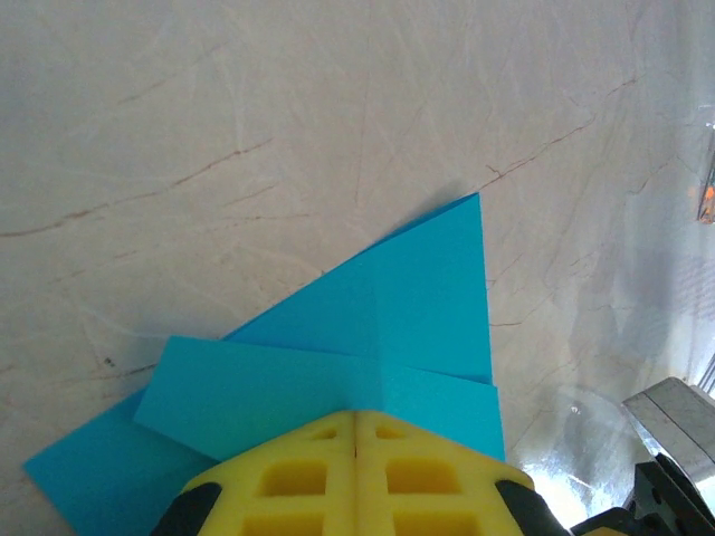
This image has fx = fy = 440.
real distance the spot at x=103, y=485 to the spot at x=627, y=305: 9.3 inches.
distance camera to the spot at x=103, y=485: 2.4 inches.
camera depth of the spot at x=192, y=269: 2.5 inches.
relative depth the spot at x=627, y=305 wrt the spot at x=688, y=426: 2.7 inches.
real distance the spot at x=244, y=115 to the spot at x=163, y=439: 2.0 inches.
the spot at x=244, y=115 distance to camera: 2.6 inches.
